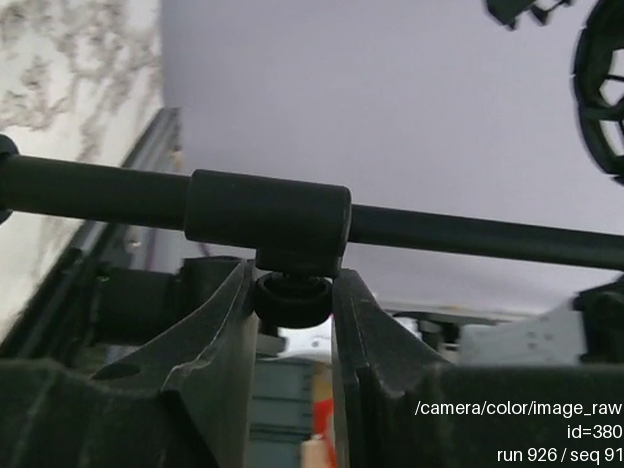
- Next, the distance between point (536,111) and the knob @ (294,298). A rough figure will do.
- Around 60 cm.
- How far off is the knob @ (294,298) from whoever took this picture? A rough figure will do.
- Around 13 cm.
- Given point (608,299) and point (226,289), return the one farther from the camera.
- Point (608,299).
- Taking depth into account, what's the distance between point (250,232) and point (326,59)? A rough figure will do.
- Around 52 cm.
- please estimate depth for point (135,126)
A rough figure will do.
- Around 49 cm.
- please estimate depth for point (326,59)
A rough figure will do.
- Around 60 cm.
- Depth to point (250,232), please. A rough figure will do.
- Around 12 cm.
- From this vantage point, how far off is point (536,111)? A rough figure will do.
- Around 63 cm.
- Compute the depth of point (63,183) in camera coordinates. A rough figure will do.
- Around 12 cm.
